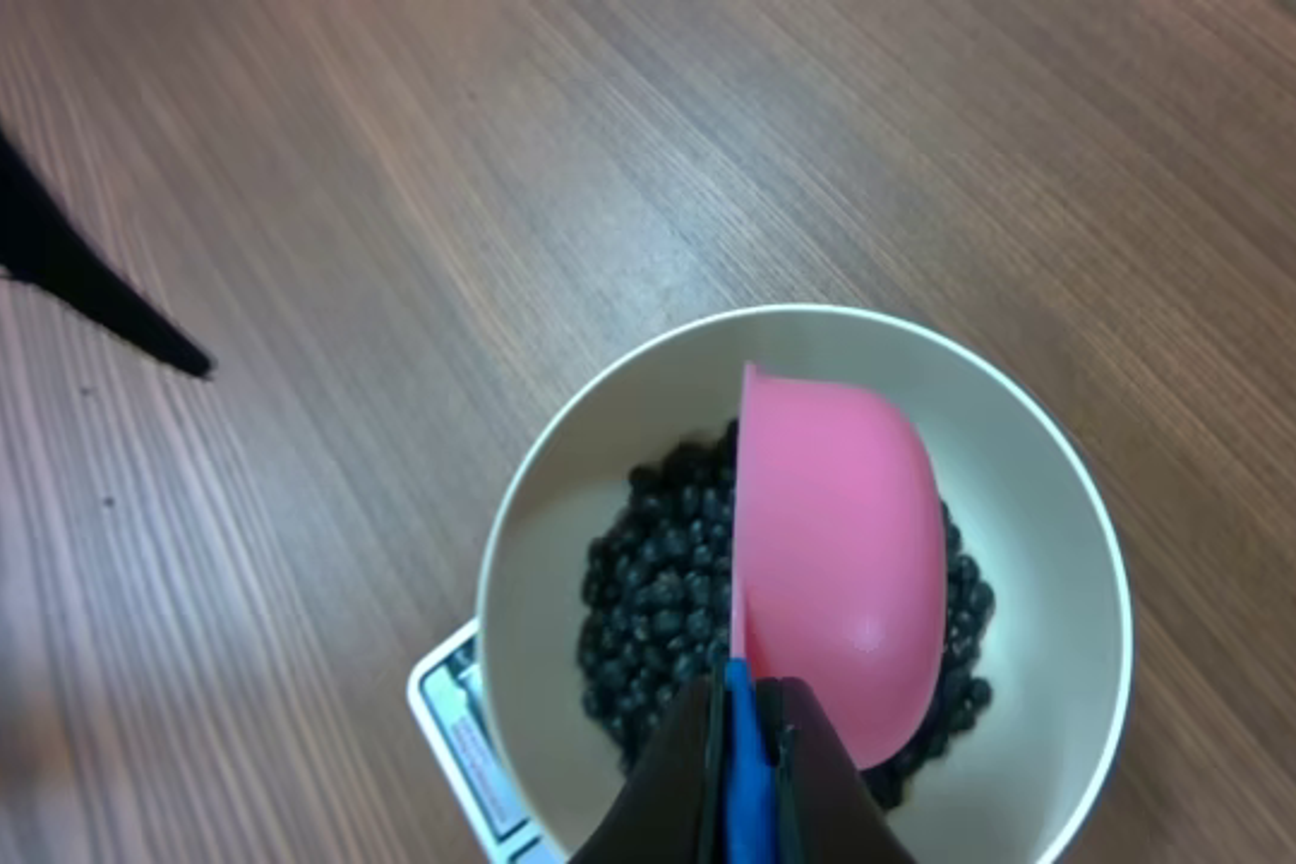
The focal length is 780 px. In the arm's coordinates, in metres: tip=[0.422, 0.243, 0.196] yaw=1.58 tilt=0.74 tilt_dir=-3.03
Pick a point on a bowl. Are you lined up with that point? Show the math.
Bowl: at (999, 800)
Going straight down, the gripper lands at: (802, 692)
Gap right in the image ≈ 0.055 m
Gap up in the image ≈ -0.027 m
Image right, in the arm's axes = (cos(yaw), sin(yaw)) = (cos(1.58), sin(1.58)) = (-0.009, 1.000)
Image up, in the arm's axes = (-sin(yaw), cos(yaw)) = (-1.000, -0.009)
Move = gap right * image right + gap up * image up = 0.055 * (-0.009, 1.000) + (-0.027) * (-1.000, -0.009) = (0.027, 0.055) m
New position = tip + move = (0.422, 0.243) + (0.027, 0.055) = (0.449, 0.298) m
Distance to move = sqrt(0.027^2 + 0.055^2) = 0.061 m
Lined up (within 0.02 m)? 0.061 >= 0.02, so no
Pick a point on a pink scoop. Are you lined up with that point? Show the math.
Pink scoop: at (838, 517)
Going straight down, the gripper lands at: (802, 692)
Gap right in the image ≈ 0.012 m
Gap up in the image ≈ 0.029 m
Image right, in the arm's axes = (cos(yaw), sin(yaw)) = (cos(1.58), sin(1.58)) = (-0.009, 1.000)
Image up, in the arm's axes = (-sin(yaw), cos(yaw)) = (-1.000, -0.009)
Move = gap right * image right + gap up * image up = 0.012 * (-0.009, 1.000) + 0.029 * (-1.000, -0.009) = (-0.029, 0.012) m
New position = tip + move = (0.422, 0.243) + (-0.029, 0.012) = (0.393, 0.255) m
Distance to move = sqrt((-0.029)^2 + 0.012^2) = 0.031 m
Lined up (within 0.02 m)? 0.031 >= 0.02, so no
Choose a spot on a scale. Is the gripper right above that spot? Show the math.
Scale: at (445, 680)
Going straight down, the gripper lands at: (802, 692)
Gap right in the image ≈ -0.135 m
Gap up in the image ≈ 0.003 m
Image right, in the arm's axes = (cos(yaw), sin(yaw)) = (cos(1.58), sin(1.58)) = (-0.009, 1.000)
Image up, in the arm's axes = (-sin(yaw), cos(yaw)) = (-1.000, -0.009)
Move = gap right * image right + gap up * image up = -0.135 * (-0.009, 1.000) + 0.003 * (-1.000, -0.009) = (-0.002, -0.135) m
New position = tip + move = (0.422, 0.243) + (-0.002, -0.135) = (0.420, 0.108) m
Distance to move = sqrt((-0.002)^2 + (-0.135)^2) = 0.135 m
Lined up (within 0.02 m)? 0.135 >= 0.02, so no
